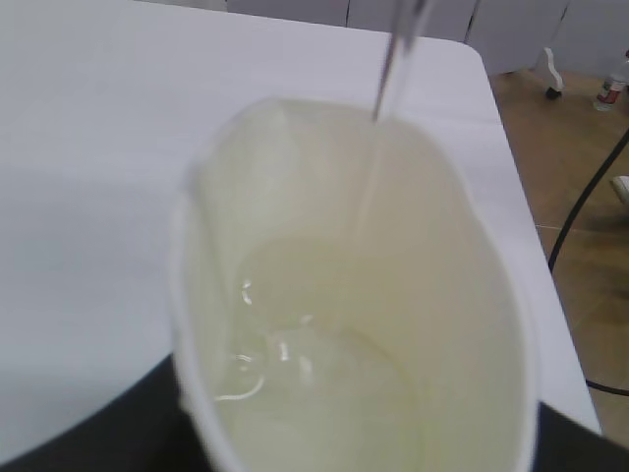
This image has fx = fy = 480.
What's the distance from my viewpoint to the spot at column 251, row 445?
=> 17.2 cm.
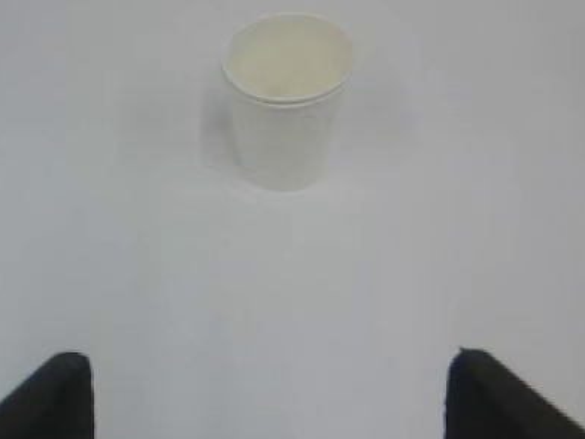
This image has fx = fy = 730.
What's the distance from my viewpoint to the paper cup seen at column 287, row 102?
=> 38.1 cm.
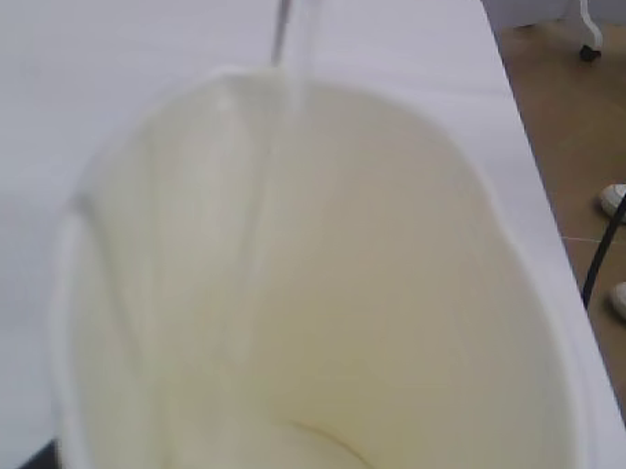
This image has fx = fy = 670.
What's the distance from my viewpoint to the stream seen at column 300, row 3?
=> 43.1 cm.
